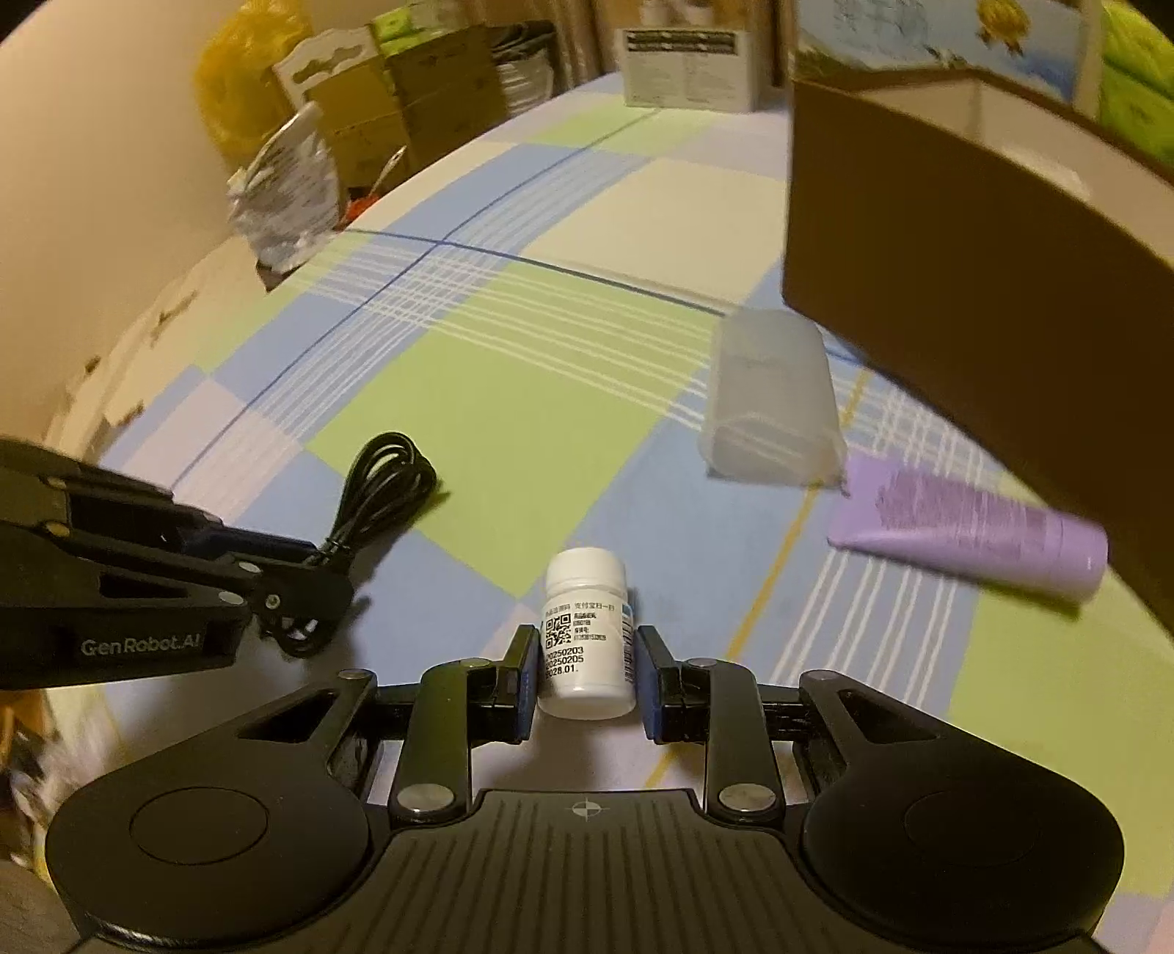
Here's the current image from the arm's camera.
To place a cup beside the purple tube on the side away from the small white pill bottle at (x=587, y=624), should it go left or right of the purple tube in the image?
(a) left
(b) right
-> (b)
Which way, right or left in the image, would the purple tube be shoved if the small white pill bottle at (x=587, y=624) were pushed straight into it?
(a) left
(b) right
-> (b)
